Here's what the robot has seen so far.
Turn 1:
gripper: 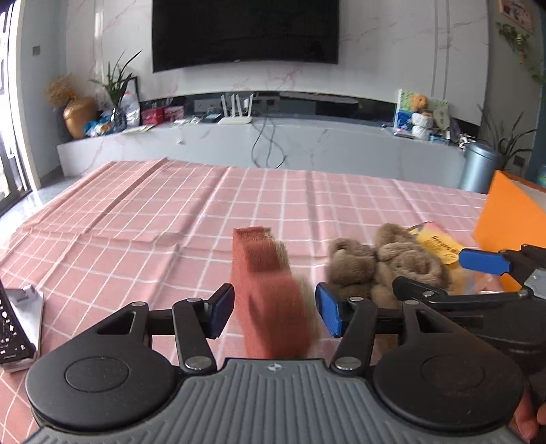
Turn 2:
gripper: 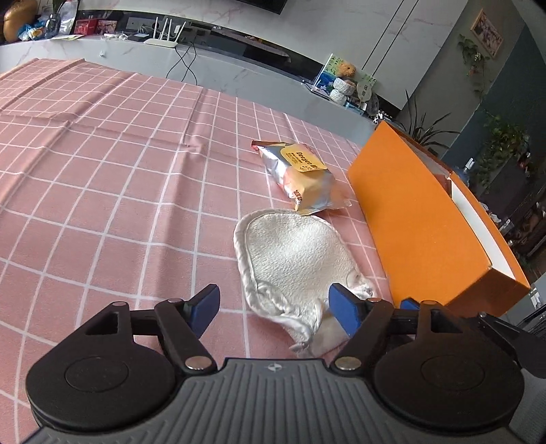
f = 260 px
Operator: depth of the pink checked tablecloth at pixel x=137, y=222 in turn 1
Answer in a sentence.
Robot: The camera's distance to the pink checked tablecloth at pixel x=137, y=222 in turn 1 comes out to 34 cm.
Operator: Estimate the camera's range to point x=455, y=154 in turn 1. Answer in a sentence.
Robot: Relative to the camera, point x=455, y=154 in turn 1 sits at a depth of 125 cm.
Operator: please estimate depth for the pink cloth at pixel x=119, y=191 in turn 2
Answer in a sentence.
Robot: Relative to the camera, the pink cloth at pixel x=119, y=191 in turn 2 sits at a depth of 20 cm.
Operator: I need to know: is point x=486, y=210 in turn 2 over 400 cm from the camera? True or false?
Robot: false
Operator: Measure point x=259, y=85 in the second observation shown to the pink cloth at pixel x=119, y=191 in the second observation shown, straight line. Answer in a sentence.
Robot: Between point x=259, y=85 in the second observation shown and the pink cloth at pixel x=119, y=191 in the second observation shown, the distance is 133 cm.
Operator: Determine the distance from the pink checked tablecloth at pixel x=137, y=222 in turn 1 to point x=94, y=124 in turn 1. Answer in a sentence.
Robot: The segment joining the pink checked tablecloth at pixel x=137, y=222 in turn 1 and point x=94, y=124 in turn 1 has a length of 178 cm.
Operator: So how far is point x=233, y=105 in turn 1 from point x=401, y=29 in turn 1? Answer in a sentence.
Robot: The distance of point x=233, y=105 in turn 1 from point x=401, y=29 in turn 1 is about 121 cm.
